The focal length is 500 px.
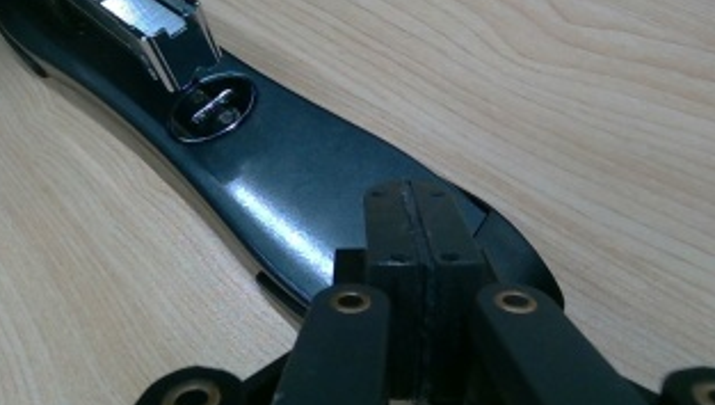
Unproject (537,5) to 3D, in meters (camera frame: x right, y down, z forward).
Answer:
(0.067, -0.073, 0.182)

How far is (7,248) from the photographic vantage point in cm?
14.9

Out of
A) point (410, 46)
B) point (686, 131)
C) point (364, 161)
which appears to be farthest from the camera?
point (410, 46)

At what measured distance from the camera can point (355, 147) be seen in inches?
4.93

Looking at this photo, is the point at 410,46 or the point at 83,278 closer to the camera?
the point at 83,278

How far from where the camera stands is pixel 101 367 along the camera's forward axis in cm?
12.6

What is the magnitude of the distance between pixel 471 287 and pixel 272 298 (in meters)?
0.070

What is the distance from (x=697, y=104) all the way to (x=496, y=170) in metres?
0.067

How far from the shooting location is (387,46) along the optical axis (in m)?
0.179

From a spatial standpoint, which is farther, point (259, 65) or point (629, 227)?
point (259, 65)

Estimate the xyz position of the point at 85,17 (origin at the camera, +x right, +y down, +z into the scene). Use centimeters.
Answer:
(-9.0, -6.2, 16.3)

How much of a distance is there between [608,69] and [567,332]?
5.05 inches

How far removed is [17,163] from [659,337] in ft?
0.647

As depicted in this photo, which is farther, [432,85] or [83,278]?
[432,85]

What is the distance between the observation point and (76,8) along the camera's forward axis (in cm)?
15.3

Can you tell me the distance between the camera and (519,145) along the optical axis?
0.149 metres

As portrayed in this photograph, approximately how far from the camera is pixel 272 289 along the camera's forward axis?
12.2 cm

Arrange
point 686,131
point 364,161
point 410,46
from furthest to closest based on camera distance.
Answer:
1. point 410,46
2. point 686,131
3. point 364,161

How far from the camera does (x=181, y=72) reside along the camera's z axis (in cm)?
13.2

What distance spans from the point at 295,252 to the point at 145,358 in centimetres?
5.5

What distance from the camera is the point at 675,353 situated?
11.2cm

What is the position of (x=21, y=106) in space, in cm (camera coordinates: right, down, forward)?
(-12.5, -3.6, 18.3)

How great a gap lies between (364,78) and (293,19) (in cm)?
4.6
